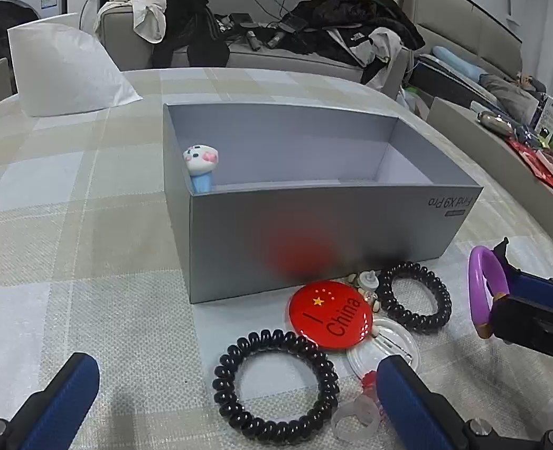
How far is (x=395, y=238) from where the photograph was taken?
174 mm

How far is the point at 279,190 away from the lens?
4.73 inches

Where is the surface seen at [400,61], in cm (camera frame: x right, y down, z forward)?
(59.3, -77.3, 130.8)

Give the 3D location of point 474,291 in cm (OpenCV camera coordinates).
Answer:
(8.5, 2.5, 11.8)

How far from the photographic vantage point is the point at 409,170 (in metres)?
0.24

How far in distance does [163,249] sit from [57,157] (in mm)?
151

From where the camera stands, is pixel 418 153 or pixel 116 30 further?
pixel 116 30

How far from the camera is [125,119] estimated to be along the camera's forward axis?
0.29 metres

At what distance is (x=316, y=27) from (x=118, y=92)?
129.5 cm

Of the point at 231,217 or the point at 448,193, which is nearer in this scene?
the point at 231,217

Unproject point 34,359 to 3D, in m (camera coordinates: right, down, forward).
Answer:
(-0.104, 0.056, 0.103)

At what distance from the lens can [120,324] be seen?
129 millimetres

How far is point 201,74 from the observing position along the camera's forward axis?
1.502 feet

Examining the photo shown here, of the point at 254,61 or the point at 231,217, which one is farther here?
the point at 254,61

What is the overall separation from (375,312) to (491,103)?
1.86 m

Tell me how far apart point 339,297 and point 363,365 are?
3.6 cm

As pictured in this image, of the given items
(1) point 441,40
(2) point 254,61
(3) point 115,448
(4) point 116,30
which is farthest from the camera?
(1) point 441,40

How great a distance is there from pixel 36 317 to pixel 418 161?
0.26 m

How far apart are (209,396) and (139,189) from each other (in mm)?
149

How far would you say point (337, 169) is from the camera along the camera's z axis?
25.2 cm

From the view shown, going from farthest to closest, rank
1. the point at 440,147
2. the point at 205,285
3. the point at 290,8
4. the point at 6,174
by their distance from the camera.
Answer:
the point at 290,8
the point at 440,147
the point at 6,174
the point at 205,285

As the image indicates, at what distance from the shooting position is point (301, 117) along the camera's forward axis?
0.21 m

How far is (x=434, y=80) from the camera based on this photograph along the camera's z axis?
69.87 inches
